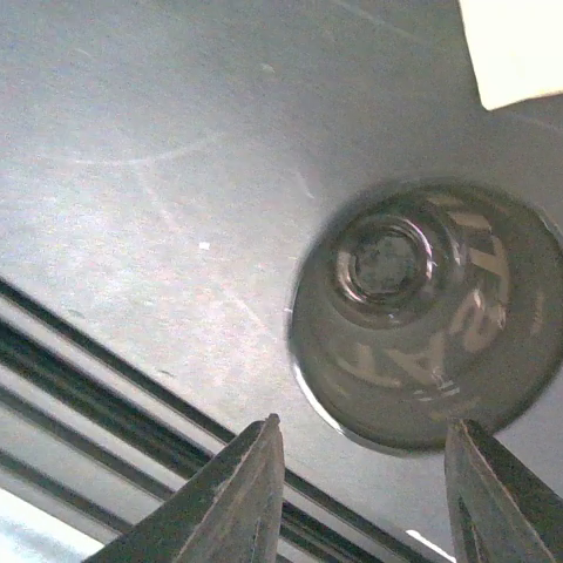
Give the lateral move that would center the gripper on the black lid. No need to be exact. Answer in a sentence.
Answer:
Seen from the wrist camera, the black lid is offset from the fingertips by 4 cm to the right.
Distance from the jaw tips to the black lid along the approach axis? No need to be exact. Answer in a sentence.
Answer:
Moving straight along its axis, the tool tip reaches the level of the black lid after 13 cm.
